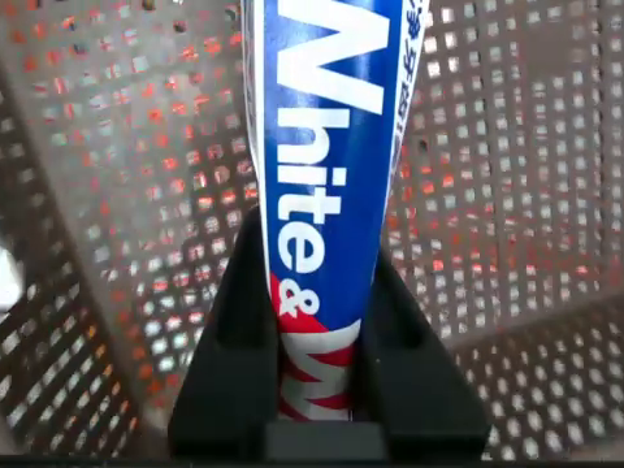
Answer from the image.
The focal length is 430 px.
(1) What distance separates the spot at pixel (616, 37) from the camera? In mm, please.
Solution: Estimated at 225 mm.
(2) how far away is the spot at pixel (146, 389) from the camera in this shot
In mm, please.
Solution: I'd say 221 mm.
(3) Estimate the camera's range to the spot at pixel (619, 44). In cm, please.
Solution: About 22.7 cm.
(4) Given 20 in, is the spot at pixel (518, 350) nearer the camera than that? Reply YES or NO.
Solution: YES
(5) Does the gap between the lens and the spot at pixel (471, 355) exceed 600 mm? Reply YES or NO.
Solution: NO
